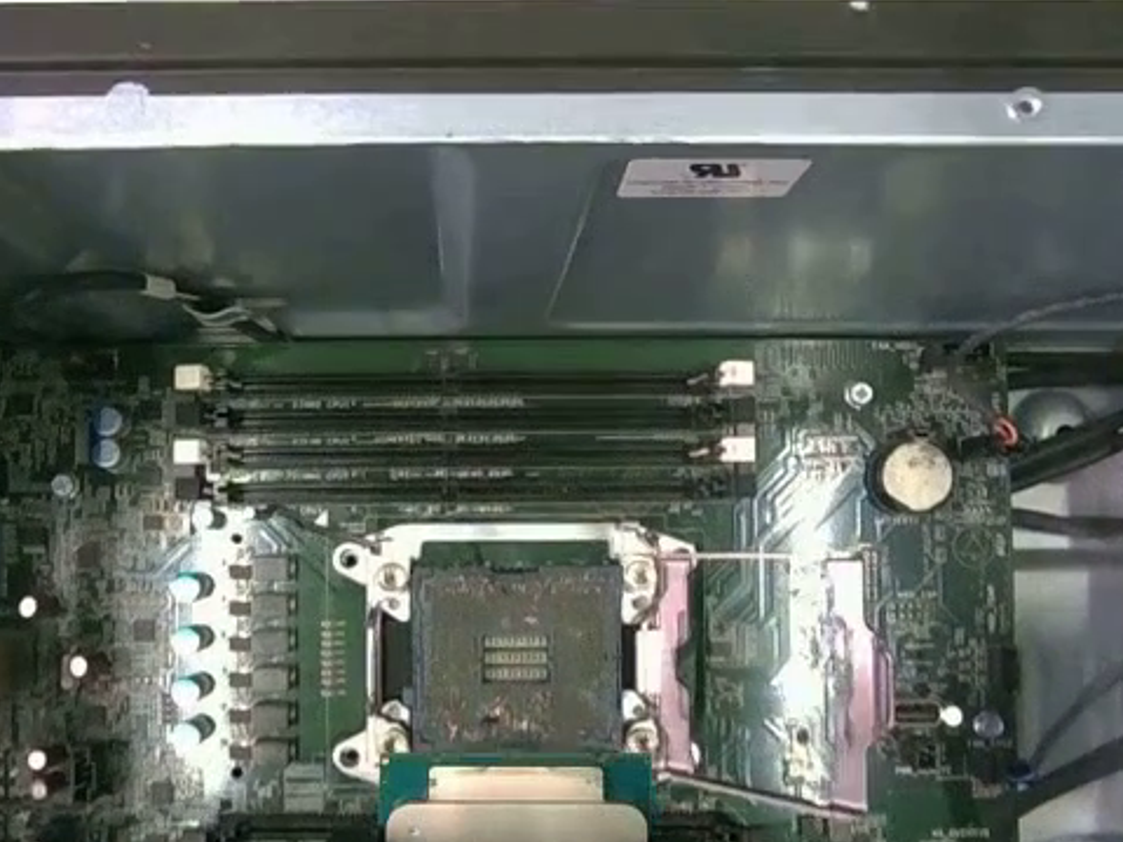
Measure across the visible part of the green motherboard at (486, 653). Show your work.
Actual span ≈ 27.9 cm
Edge pixels: (34, 656), (1011, 651)
Apparent span = √((1011 - 34)² + (656 - 651)²) = 977 px
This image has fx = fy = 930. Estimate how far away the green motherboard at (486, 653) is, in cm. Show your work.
Depth = focal length · actual span / apparent span = 930 · 27.9 / 977 = 26.6 cm
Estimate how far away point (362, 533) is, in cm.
26.6
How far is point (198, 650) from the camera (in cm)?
26.1
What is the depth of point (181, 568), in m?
0.27
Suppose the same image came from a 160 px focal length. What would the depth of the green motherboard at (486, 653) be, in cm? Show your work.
Depth = focal length · actual span / apparent span = 160 · 27.9 / 977 = 4.6 cm
